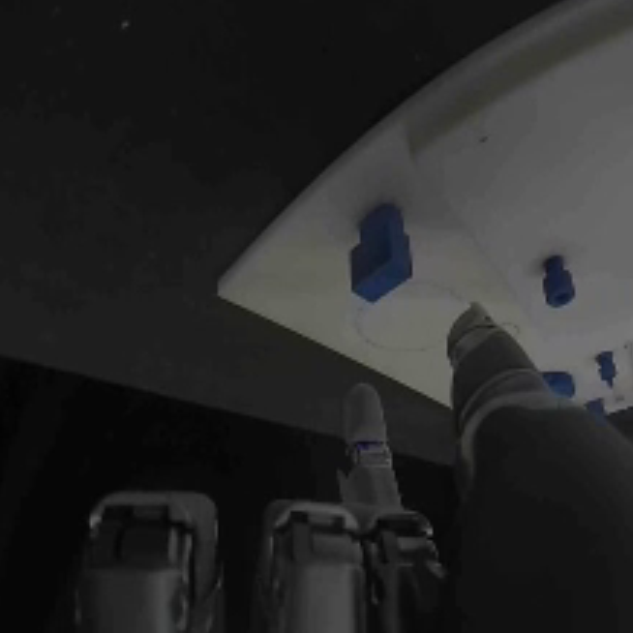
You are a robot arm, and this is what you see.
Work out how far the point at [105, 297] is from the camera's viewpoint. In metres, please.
Approx. 0.205m.
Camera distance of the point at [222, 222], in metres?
Approx. 0.173m.
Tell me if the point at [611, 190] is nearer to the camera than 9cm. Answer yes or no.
No.
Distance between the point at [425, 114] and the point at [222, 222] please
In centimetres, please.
Approx. 9.1cm.
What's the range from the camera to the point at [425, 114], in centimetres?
Approx. 12.1cm.
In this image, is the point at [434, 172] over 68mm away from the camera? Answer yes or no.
Yes.
